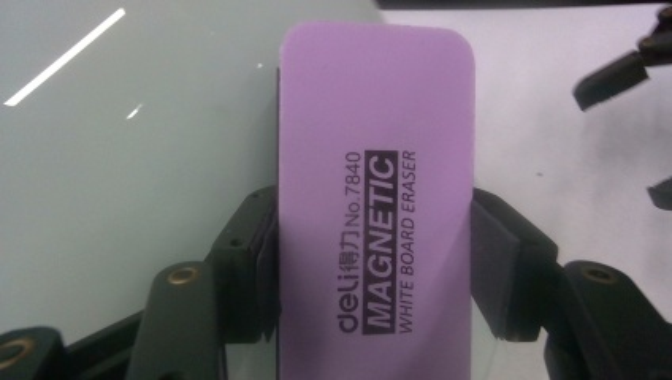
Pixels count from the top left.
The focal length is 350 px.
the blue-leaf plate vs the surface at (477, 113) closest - Blue-leaf plate not found
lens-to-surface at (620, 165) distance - 25.3 cm
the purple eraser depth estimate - 7.9 cm
